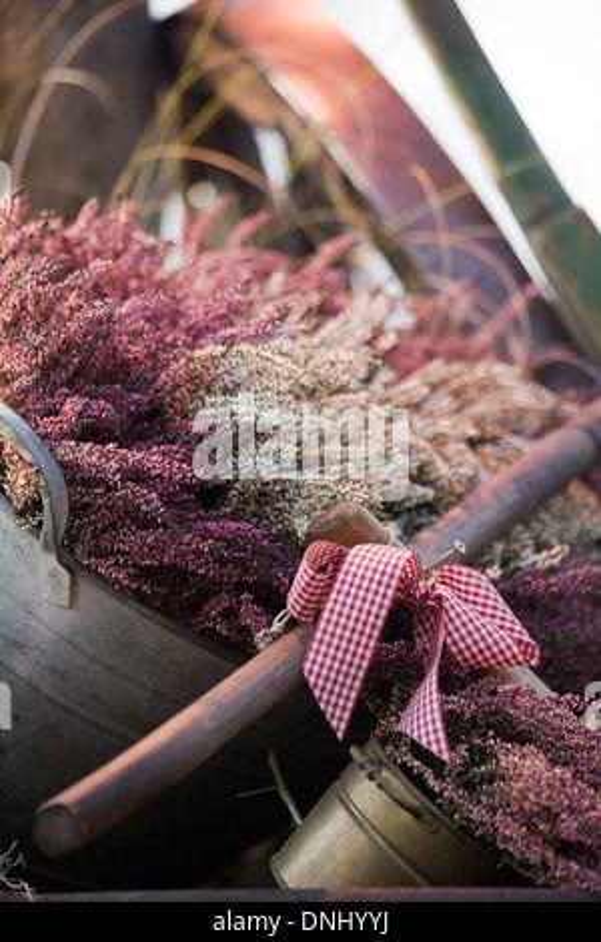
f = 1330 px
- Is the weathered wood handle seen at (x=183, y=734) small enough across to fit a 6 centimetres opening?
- Yes
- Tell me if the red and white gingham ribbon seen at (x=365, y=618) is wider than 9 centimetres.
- Yes
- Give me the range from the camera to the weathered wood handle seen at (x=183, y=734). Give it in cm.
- About 88.8 centimetres
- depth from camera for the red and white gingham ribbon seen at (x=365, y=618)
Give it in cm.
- About 97.6 centimetres
